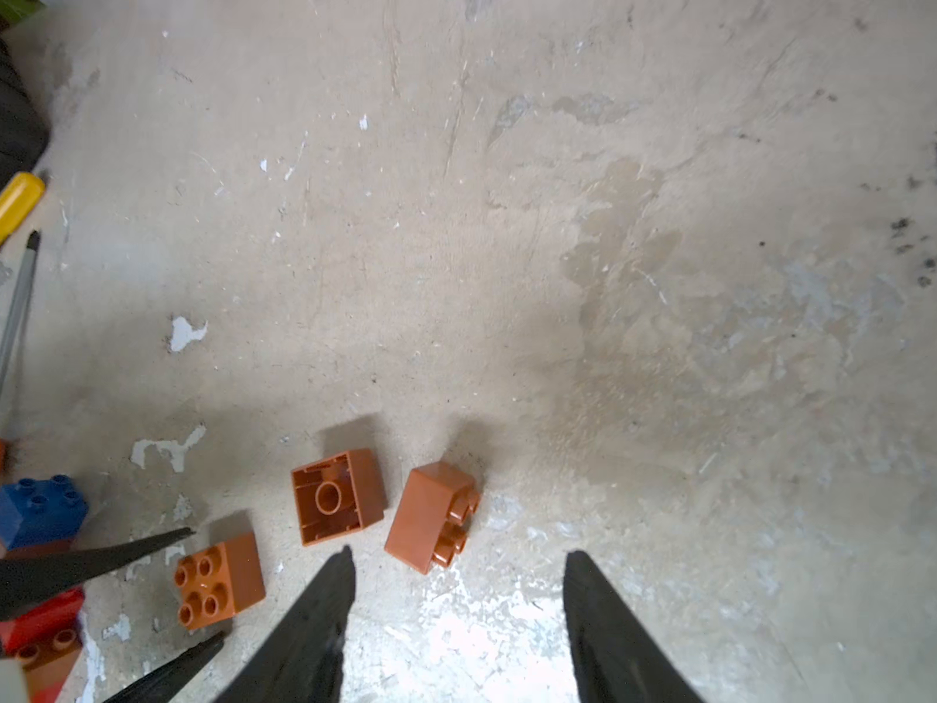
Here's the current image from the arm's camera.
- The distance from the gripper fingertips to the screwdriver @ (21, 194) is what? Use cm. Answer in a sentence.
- Measured from the fingertips, the screwdriver @ (21, 194) is 43.6 cm away.
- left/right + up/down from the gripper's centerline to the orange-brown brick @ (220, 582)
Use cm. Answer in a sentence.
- To face the orange-brown brick @ (220, 582) head-on, the hand should translate 11.5 cm to the left and 9.1 cm down.
